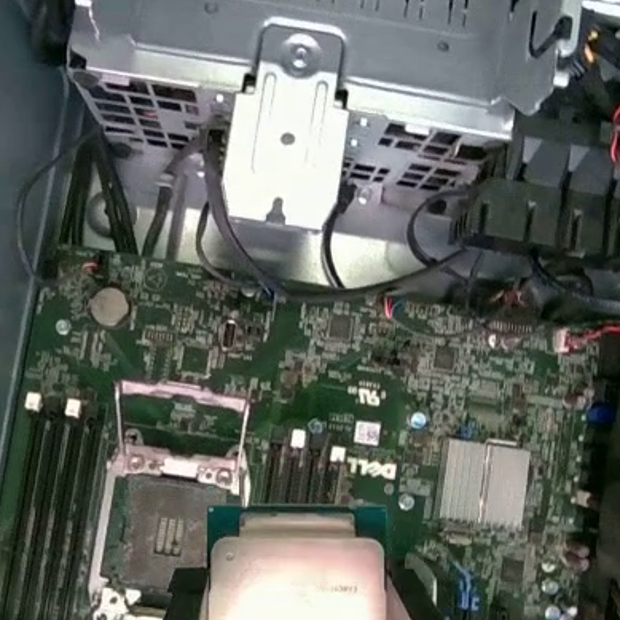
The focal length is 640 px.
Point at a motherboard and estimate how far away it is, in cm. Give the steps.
Position in the image: (180, 394)
Opposite edges: (8, 448), (576, 531)
Size in pixels = √((576 - 8)² + (531 - 448)²) = 574 px
Actual size ≈ 30.4 cm
Depth = focal length × actual size / size in pixels = 640 × 30.4 / 574 = 33.9 cm
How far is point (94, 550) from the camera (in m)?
0.327
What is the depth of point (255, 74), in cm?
26.7
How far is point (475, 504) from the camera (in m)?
0.326
